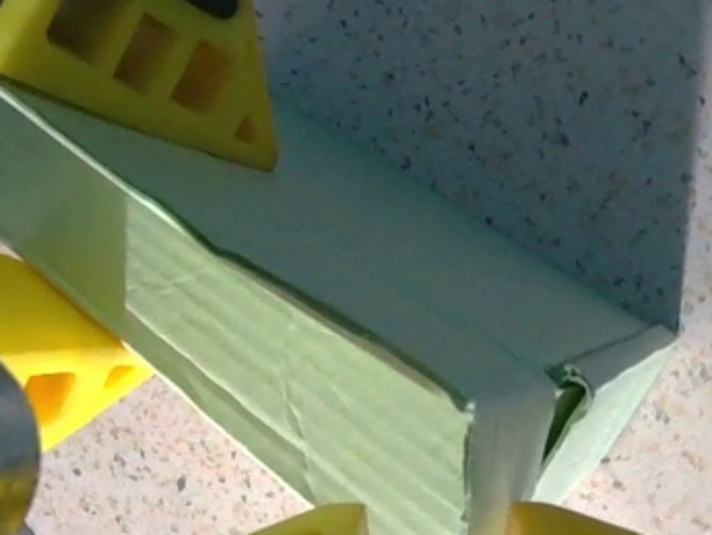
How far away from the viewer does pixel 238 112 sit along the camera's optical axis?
0.447ft

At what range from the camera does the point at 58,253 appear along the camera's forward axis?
14.6 centimetres

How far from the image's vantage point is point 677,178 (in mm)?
192

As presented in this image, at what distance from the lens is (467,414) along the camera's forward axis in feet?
0.333

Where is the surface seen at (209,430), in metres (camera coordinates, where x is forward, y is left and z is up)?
(0.268, 0.047, -0.053)

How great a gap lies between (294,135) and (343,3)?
0.188 feet

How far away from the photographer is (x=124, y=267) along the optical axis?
0.136 meters

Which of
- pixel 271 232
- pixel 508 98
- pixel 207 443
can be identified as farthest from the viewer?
pixel 207 443

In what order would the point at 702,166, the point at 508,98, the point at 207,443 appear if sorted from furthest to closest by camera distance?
the point at 207,443, the point at 508,98, the point at 702,166

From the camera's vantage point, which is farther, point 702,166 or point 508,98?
point 508,98

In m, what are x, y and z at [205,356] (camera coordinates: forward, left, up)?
(0.131, 0.024, -0.014)

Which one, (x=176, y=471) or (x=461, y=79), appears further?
(x=176, y=471)

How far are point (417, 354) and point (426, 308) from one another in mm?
17

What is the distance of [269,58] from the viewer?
0.251 m

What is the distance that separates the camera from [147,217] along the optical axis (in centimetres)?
12.8

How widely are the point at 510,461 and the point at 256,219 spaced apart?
5.5cm

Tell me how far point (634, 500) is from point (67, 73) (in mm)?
165

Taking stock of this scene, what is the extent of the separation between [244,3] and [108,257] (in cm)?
4.8

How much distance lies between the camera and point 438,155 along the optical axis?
0.224m

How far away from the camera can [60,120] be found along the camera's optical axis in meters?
0.128

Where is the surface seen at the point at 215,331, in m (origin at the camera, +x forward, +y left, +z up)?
(0.129, 0.022, -0.010)

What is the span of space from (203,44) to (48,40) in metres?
0.024

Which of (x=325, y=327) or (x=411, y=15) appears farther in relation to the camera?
(x=411, y=15)
